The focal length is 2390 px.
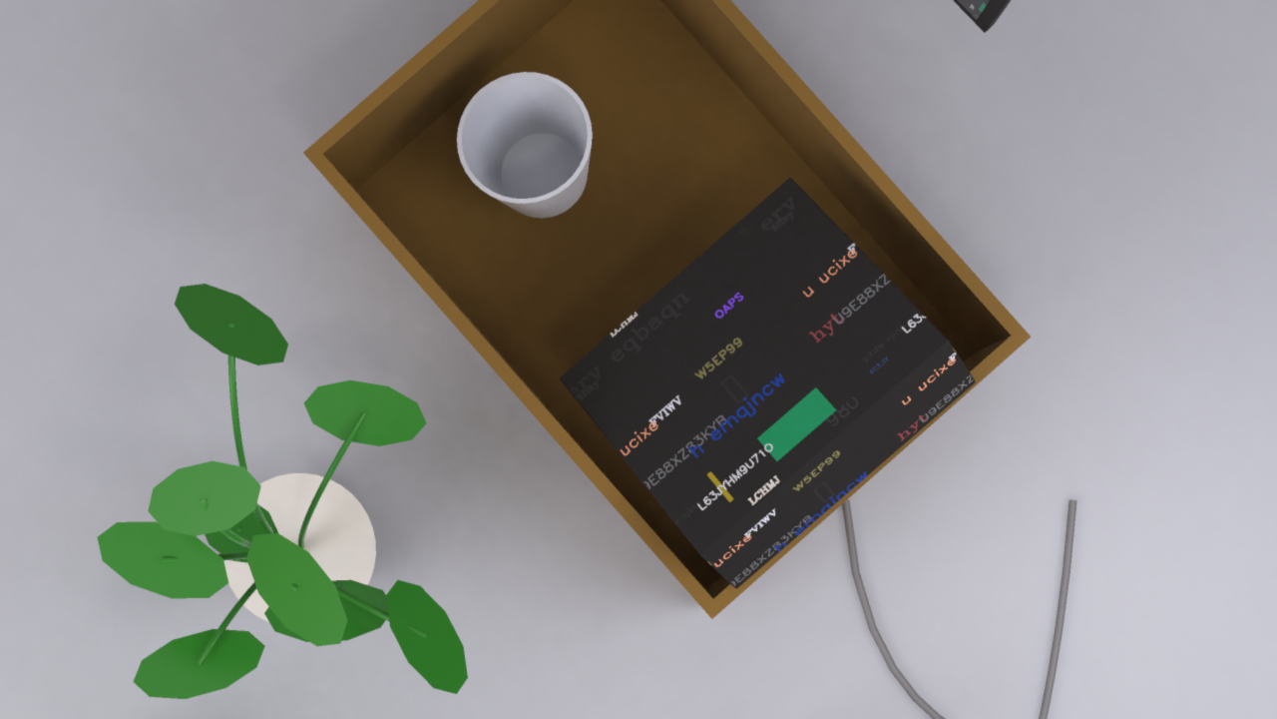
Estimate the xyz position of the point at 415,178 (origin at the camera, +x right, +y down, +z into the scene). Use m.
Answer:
(-0.153, -0.124, 1.638)

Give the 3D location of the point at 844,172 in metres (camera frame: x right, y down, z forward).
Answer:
(0.132, -0.120, 1.533)

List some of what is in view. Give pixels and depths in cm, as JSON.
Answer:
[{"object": "cup", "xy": [527, 143], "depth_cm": 159.9}]

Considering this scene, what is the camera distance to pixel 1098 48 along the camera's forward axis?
164.4 centimetres

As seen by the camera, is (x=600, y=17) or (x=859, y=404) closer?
(x=859, y=404)

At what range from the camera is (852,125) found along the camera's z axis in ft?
5.386

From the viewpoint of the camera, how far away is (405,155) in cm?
163.9

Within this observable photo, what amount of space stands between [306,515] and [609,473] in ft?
0.768

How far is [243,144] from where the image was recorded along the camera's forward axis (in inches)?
64.70

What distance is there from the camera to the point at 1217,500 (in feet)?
5.330

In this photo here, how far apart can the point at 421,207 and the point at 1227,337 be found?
21.94 inches

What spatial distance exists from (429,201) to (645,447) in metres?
0.285

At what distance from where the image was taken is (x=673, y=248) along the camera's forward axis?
1634mm

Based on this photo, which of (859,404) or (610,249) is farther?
(610,249)

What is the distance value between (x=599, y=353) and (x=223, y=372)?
0.292 meters

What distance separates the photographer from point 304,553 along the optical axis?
1357 millimetres

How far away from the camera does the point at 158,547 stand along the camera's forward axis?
4.398 ft
